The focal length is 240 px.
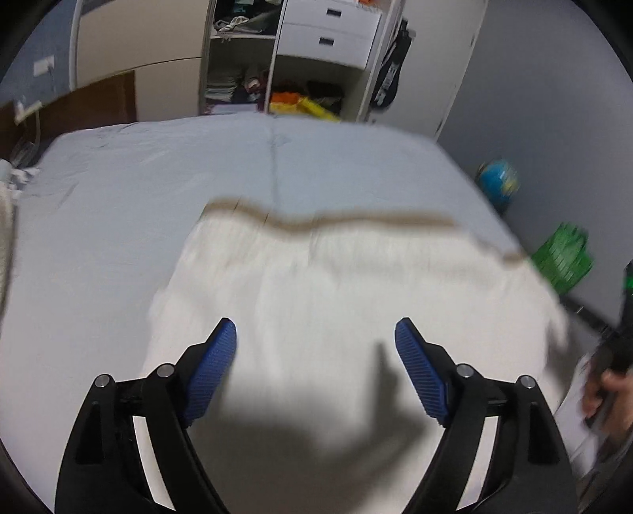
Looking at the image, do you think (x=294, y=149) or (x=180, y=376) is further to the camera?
(x=294, y=149)

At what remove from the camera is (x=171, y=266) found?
0.278 meters

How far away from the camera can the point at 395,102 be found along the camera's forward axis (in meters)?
1.555

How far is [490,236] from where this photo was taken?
48.9 cm

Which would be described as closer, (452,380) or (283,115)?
(452,380)

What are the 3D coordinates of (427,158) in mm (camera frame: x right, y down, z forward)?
(357, -327, 684)

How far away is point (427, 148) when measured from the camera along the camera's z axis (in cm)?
74.7

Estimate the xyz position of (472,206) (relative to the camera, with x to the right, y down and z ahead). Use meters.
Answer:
(0.427, -0.146, 0.561)

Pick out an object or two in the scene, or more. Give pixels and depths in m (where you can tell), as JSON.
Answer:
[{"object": "large cream-white garment", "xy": [355, 284]}, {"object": "pale blue bed", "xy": [118, 205], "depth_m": 0.324}]

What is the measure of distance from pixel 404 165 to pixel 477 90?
65.54 inches

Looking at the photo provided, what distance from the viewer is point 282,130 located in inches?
23.44

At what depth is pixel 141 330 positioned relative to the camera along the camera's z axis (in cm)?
21.3

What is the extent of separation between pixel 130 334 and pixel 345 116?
157.8 cm

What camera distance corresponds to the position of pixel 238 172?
43.4 cm

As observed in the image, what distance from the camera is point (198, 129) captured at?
535 mm

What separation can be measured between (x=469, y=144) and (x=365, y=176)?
1.712 meters

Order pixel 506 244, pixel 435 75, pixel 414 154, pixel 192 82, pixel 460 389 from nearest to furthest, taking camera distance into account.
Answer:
pixel 460 389 → pixel 506 244 → pixel 414 154 → pixel 192 82 → pixel 435 75

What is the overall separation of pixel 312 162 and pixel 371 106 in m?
1.446
